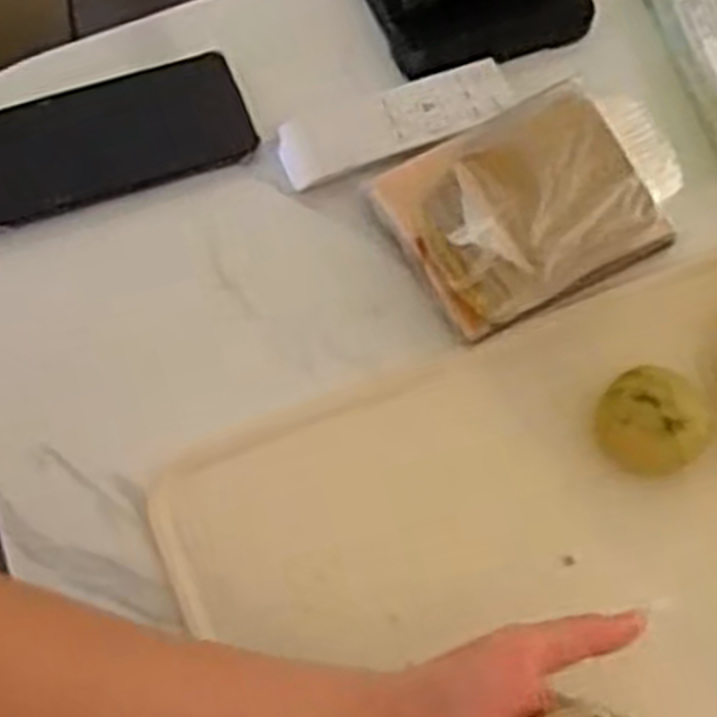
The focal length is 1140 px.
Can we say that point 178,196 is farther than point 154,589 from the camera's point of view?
Yes

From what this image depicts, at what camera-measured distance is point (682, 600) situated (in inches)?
22.47

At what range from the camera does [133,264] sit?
0.61 meters

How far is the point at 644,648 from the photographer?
56.7 cm

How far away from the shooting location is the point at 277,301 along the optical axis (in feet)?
1.99

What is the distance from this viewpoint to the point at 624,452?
0.57 meters

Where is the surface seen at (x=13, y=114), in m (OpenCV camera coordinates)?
(-0.194, -0.137, 0.623)

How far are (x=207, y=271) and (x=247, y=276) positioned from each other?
0.02 meters

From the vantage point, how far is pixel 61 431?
1.845 feet

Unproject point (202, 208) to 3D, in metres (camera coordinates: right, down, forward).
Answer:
(-0.086, -0.082, 0.620)

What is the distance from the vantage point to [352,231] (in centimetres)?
62.2

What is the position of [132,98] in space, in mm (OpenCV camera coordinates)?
(-129, -148, 637)

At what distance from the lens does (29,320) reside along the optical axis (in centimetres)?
58.5

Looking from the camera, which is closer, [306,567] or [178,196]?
[306,567]

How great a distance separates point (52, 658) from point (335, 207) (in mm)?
297

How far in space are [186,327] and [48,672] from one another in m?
0.22

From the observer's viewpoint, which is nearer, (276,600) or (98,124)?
(276,600)

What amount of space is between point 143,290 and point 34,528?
0.14 m

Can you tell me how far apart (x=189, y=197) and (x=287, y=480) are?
16.9 centimetres

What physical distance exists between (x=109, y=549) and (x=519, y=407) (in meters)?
0.22

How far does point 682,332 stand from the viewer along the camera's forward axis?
62.0 cm
